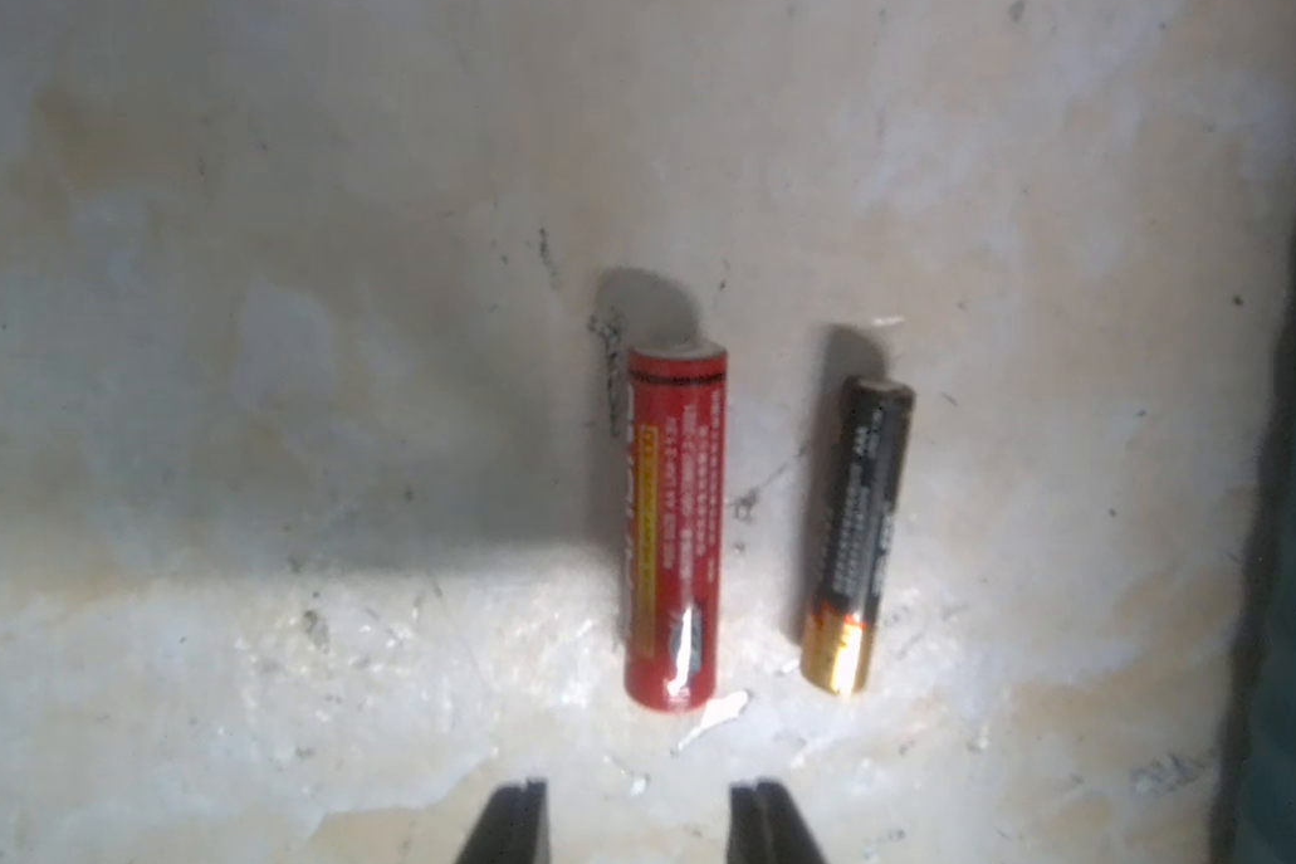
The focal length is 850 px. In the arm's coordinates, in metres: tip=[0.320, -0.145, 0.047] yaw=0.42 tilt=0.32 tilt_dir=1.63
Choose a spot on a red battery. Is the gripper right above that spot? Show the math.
Red battery: pixel (675, 527)
Where the gripper would land: (643, 710)
Gap right in the picture ≈ 0.004 m
Gap up in the picture ≈ 0.024 m
Picture right, in the arm's axes = (cos(yaw), sin(yaw)) = (cos(0.42), sin(0.42)) = (0.913, 0.408)
Picture up, in the arm's axes = (-sin(yaw), cos(yaw)) = (-0.408, 0.913)
Move = gap right × picture right + gap up × picture up = 0.004 × (0.913, 0.408) + 0.024 × (-0.408, 0.913) = (-0.006, 0.024) m
New position = tip + move = (0.320, -0.145) + (-0.006, 0.024) = (0.314, -0.121) m
Distance to move = √((-0.006)² + 0.024²) = 0.025 m
Lined up (within 0.02 m)? 0.025 ≥ 0.02, so no
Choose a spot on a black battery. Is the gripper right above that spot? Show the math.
Black battery: pixel (852, 538)
Where the gripper would land: (643, 710)
Gap right in the picture ≈ 0.029 m
Gap up in the picture ≈ 0.021 m
Picture right, in the arm's axes = (cos(yaw), sin(yaw)) = (cos(0.42), sin(0.42)) = (0.913, 0.408)
Picture up, in the arm's axes = (-sin(yaw), cos(yaw)) = (-0.408, 0.913)
Move = gap right × picture right + gap up × picture up = 0.029 × (0.913, 0.408) + 0.021 × (-0.408, 0.913) = (0.018, 0.031) m
New position = tip + move = (0.320, -0.145) + (0.018, 0.031) = (0.338, -0.114) m
Distance to move = √(0.018² + 0.031²) = 0.036 m
Lined up (within 0.02 m)? 0.036 ≥ 0.02, so no
